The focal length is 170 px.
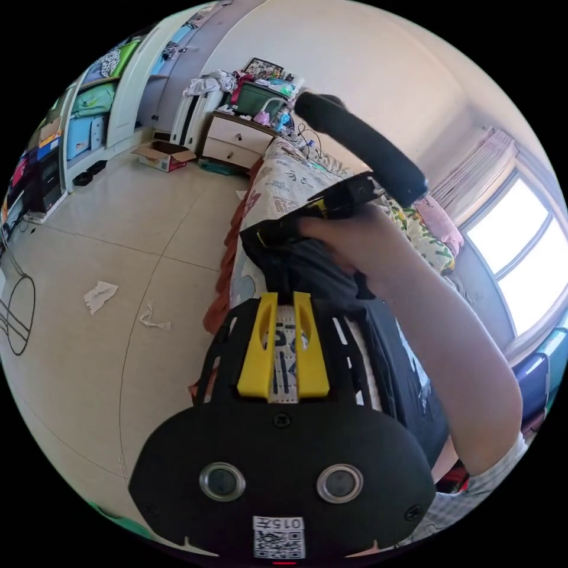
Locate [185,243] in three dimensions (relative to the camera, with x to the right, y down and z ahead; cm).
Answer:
(-49.8, -22.6, 71.2)

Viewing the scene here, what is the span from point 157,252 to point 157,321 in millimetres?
330

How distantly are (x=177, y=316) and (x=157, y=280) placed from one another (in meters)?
0.185

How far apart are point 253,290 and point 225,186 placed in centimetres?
128.2

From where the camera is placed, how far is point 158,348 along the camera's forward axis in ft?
1.489

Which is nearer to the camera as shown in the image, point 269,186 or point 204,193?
point 269,186

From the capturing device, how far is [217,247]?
0.794 meters

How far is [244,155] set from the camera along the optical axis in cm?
110.7

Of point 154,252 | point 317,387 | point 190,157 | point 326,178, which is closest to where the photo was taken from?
point 317,387

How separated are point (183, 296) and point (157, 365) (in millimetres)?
286

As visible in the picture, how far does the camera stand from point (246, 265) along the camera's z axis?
0.828ft

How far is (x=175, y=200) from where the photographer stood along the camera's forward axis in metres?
0.812

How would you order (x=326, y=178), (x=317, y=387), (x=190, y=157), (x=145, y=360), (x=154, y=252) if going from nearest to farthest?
1. (x=317, y=387)
2. (x=145, y=360)
3. (x=154, y=252)
4. (x=326, y=178)
5. (x=190, y=157)

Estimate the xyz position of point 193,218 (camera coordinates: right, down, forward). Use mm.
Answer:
(-530, -403, 813)

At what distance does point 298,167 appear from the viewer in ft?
2.100

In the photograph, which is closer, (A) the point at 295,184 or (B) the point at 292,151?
(A) the point at 295,184

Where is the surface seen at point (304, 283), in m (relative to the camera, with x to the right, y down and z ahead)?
(0.024, -0.008, 0.223)

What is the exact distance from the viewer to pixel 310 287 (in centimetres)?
22.3

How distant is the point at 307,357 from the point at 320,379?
13 millimetres

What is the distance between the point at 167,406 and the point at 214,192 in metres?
1.268

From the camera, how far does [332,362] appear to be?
70 mm

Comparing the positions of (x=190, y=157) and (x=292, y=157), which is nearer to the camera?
(x=292, y=157)

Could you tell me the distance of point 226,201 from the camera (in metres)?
1.023
